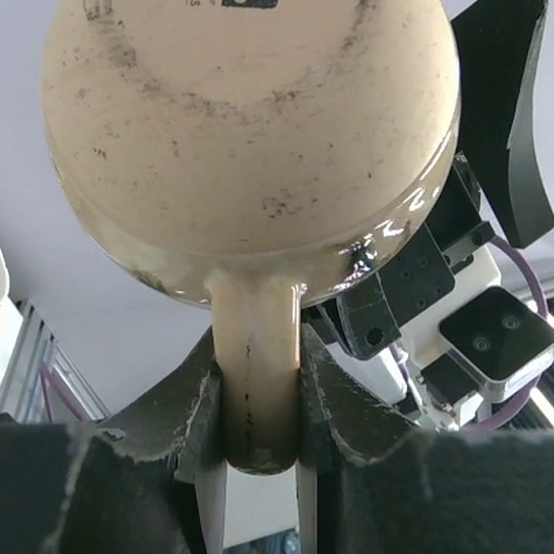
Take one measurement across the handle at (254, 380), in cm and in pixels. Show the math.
Actual span: about 4.3 cm
Endpoints: (254, 274), (254, 473)
Span in the image = 473 - 274 = 199 px
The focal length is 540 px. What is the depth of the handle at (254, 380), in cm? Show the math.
Depth = focal length * actual span / span in the image = 540 * 4.3 / 199 = 11.7 cm
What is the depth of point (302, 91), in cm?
9.8
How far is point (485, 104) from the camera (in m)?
0.20
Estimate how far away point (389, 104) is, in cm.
10.0
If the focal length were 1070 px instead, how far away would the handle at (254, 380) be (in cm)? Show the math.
Depth = focal length * actual span / span in the image = 1070 * 4.3 / 199 = 23.1 cm
